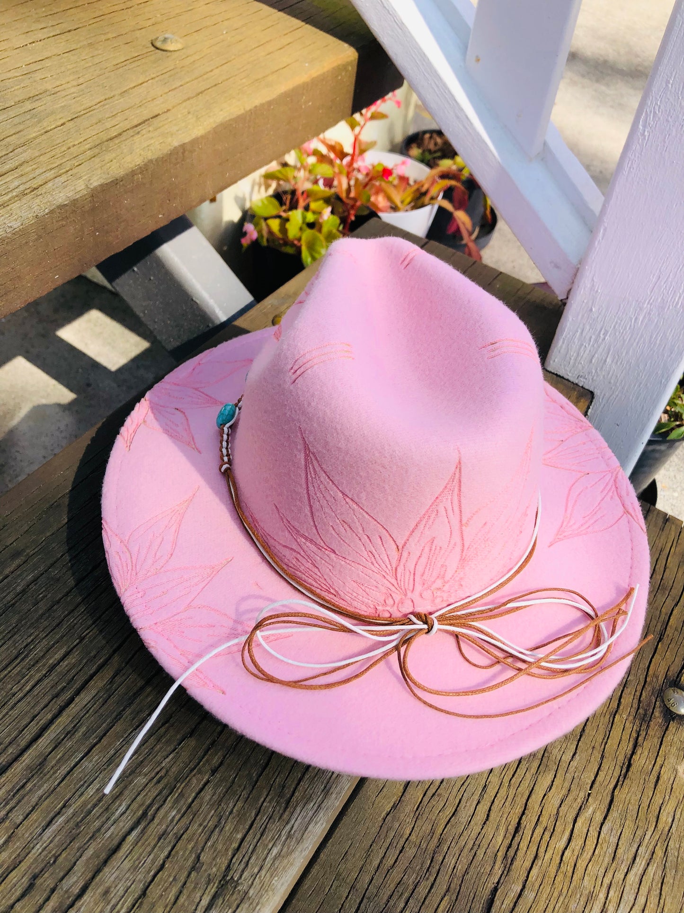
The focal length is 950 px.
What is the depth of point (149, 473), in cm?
61.7
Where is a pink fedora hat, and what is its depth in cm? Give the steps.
Pixel: (379, 527)
Opposite edges: (153, 388), (620, 676)
Apparent size = √((620 - 153)² + (676 - 388)²) = 549 px
True size ≈ 32.1 cm
Distance = focal length × true size / apparent size = 950 × 32.1 / 549 = 55.5 cm
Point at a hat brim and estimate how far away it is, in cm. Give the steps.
Pixel: (235, 580)
Opposite edges: (107, 534), (626, 662)
Apparent size = √((626 - 107)² + (662 - 534)²) = 535 px
True size ≈ 32.7 cm
Distance = focal length × true size / apparent size = 950 × 32.7 / 535 = 58.1 cm
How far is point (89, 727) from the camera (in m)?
0.578
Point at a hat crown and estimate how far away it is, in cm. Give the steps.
Pixel: (394, 433)
Opposite edges: (388, 616), (394, 238)
Apparent size = √((394 - 388)² + (616 - 238)²) = 378 px
True size ≈ 21.4 cm
Distance = focal length × true size / apparent size = 950 × 21.4 / 378 = 53.8 cm
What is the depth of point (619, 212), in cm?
66.8
